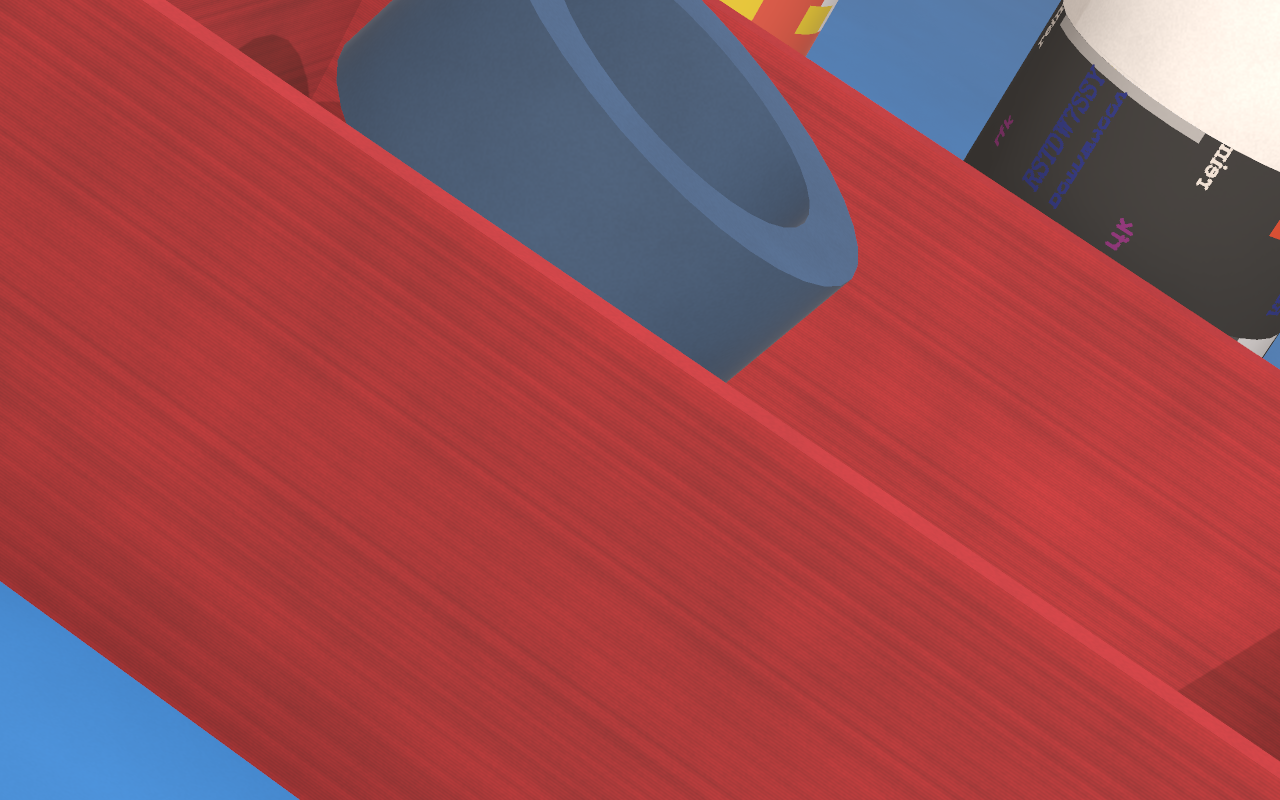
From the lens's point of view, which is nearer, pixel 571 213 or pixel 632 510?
pixel 632 510

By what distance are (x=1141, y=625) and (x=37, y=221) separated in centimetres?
28.8

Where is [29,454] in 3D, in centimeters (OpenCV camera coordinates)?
(-11.9, 1.1, 64.2)

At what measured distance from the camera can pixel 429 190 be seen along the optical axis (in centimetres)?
60.0

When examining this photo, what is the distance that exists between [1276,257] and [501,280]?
0.812 feet

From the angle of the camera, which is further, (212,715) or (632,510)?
(212,715)

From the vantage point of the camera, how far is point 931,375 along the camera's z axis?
0.778 m

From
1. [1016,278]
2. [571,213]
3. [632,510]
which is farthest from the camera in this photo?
[1016,278]

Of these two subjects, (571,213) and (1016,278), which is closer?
(571,213)

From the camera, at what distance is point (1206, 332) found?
75.2 centimetres

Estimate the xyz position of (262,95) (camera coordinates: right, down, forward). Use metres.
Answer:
(-0.069, -0.056, 0.605)

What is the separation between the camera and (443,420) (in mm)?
608

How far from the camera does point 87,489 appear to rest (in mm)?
639

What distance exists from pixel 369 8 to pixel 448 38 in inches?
6.40

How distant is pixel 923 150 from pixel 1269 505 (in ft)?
0.374

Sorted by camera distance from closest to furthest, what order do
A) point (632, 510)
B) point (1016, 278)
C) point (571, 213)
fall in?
point (632, 510) → point (571, 213) → point (1016, 278)

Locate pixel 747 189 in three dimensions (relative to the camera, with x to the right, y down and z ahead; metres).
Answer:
(0.023, -0.045, 0.712)

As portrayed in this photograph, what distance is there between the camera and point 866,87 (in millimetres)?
1198

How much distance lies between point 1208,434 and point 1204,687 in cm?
6.1

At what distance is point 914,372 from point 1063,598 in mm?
64

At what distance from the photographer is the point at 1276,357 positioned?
3.831 ft

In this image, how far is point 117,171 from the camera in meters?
0.620

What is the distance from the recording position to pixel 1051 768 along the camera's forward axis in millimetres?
581
